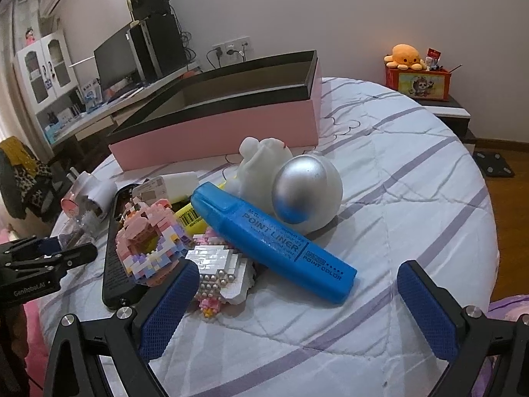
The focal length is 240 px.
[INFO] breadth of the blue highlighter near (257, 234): 2.4 centimetres
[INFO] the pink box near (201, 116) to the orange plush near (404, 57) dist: 107.4 centimetres
